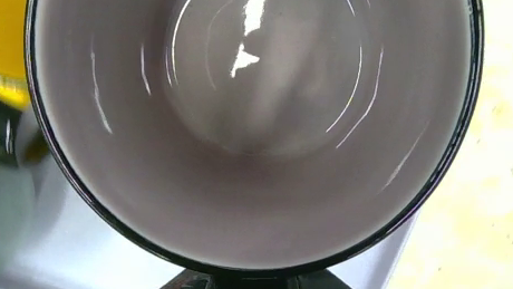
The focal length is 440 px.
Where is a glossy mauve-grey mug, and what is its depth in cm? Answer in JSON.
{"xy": [254, 77], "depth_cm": 13.0}
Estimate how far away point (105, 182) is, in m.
0.092
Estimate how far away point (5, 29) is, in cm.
16.5
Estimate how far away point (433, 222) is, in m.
0.264
